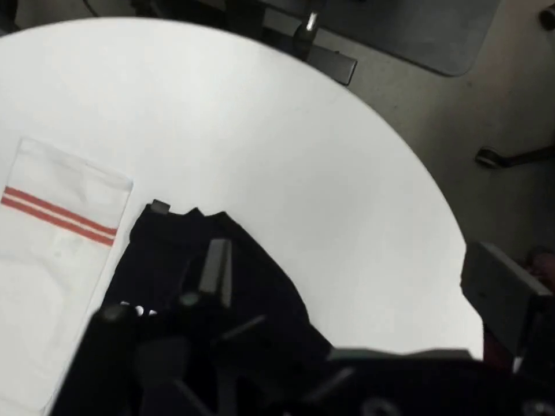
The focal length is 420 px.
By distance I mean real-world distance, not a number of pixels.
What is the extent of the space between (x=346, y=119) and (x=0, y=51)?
411 millimetres

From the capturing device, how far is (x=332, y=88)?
507mm

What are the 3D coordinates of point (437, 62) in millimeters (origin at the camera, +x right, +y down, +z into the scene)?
(182, -166, 490)

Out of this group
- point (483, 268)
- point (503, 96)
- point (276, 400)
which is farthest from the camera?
point (503, 96)

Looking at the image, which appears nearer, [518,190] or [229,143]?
[229,143]

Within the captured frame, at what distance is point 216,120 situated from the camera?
0.509 m

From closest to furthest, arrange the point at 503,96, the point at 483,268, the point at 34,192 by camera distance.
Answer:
the point at 483,268 → the point at 34,192 → the point at 503,96

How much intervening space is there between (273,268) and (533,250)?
46.59 inches

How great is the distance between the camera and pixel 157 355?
10.7 centimetres

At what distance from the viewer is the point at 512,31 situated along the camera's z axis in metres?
1.271

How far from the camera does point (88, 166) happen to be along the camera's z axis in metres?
0.509

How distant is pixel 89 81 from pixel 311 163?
0.923 ft

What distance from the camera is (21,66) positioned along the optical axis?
1.594ft

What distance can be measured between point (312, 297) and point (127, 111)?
329 millimetres

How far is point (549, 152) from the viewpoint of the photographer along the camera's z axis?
4.115 feet

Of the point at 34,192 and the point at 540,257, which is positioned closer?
the point at 34,192

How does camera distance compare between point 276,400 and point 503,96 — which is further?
point 503,96

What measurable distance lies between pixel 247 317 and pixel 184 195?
17.7cm

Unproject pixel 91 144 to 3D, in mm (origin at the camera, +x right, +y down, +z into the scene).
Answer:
(-224, -76, 505)

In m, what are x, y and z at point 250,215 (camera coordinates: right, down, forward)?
(-0.034, 0.010, 0.533)

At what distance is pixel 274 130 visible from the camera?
1.688 ft

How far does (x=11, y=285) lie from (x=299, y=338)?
374 millimetres

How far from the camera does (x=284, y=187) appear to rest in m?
0.528
